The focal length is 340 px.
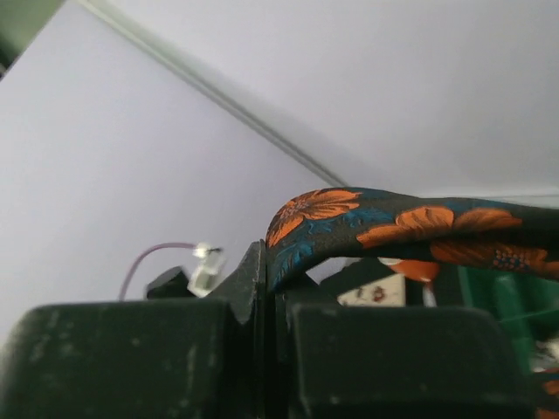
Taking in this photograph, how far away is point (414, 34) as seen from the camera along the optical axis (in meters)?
0.456

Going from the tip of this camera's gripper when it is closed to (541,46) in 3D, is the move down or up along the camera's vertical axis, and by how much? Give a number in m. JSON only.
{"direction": "up", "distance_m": 0.202}

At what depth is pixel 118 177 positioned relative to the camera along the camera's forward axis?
32.46 inches

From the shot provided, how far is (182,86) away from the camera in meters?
0.883

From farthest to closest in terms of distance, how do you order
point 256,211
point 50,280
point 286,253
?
point 256,211 → point 50,280 → point 286,253

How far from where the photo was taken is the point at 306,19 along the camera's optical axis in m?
0.532

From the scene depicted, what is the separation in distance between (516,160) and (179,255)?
75.7cm

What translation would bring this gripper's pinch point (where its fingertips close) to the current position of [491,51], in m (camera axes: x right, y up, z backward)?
(0.265, 0.215, -0.272)

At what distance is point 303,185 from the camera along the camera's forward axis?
1.031 metres

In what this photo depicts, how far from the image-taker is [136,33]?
0.818 m

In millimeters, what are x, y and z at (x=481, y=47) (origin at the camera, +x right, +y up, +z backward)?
(251, 202, -423)

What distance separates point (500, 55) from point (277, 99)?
480 mm

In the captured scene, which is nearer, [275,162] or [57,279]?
[57,279]

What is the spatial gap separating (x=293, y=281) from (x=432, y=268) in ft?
2.230

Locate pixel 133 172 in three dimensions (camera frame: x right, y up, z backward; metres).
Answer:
(-0.363, 0.090, -0.838)

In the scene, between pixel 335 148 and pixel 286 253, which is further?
pixel 335 148

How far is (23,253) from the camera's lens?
747 mm

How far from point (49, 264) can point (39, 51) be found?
478 millimetres

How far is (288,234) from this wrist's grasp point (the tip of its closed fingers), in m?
0.030

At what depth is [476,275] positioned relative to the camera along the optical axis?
575mm

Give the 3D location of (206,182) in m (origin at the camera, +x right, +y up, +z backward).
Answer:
(-0.198, 0.070, -0.912)

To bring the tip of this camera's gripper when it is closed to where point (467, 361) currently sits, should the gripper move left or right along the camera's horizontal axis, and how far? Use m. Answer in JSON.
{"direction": "right", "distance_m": 0.020}

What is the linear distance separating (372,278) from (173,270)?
20.19 inches

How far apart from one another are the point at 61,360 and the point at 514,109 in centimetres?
59.4

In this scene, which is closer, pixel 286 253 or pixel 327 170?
pixel 286 253

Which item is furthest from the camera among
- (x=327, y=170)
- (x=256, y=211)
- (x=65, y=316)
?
(x=327, y=170)

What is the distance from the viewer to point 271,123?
0.943 metres
